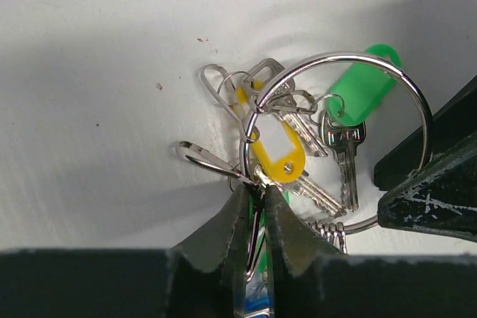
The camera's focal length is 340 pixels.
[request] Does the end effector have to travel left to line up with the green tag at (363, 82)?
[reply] Nope.
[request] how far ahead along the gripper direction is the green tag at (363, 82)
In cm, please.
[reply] That'd be 5.0 cm.
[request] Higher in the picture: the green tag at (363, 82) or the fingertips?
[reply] The green tag at (363, 82) is higher in the picture.
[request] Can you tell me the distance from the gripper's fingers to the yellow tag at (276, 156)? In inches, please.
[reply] 0.7 in away.
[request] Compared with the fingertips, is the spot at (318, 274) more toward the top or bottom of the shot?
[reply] The spot at (318, 274) is nearer the bottom of the shot than the fingertips.
